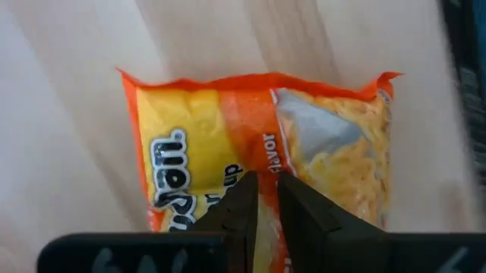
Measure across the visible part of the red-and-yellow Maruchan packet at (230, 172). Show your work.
True span ≈ 11.2 cm
Endpoints: (140, 172), (389, 172)
Span in the image = 389 - 140 = 249 px
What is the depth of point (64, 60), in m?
0.105
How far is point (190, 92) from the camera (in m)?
0.095
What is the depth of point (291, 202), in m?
0.081
